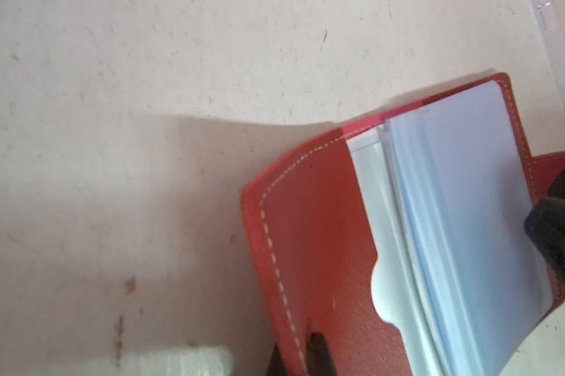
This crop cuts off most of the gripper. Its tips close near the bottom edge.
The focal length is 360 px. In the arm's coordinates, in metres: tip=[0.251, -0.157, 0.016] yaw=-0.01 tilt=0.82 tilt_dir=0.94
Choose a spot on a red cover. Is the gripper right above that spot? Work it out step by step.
Red cover: pixel (321, 216)
Where the gripper would land: (287, 350)
Error right in the picture ≈ 0.004 m
Error up in the picture ≈ 0.033 m
Picture right, in the arm's axes = (cos(yaw), sin(yaw)) = (cos(-0.01), sin(-0.01)) = (1.000, -0.010)
Picture up, in the arm's axes = (-sin(yaw), cos(yaw)) = (0.010, 1.000)
Move = error right * picture right + error up * picture up = 0.004 * (1.000, -0.010) + 0.033 * (0.010, 1.000) = (0.004, 0.033) m
Goal = tip + move = (0.251, -0.157) + (0.004, 0.033) = (0.255, -0.124) m
Distance to move = sqrt(0.004^2 + 0.033^2) = 0.033 m
Lined up (within 0.02 m)? 0.033 >= 0.02, so no
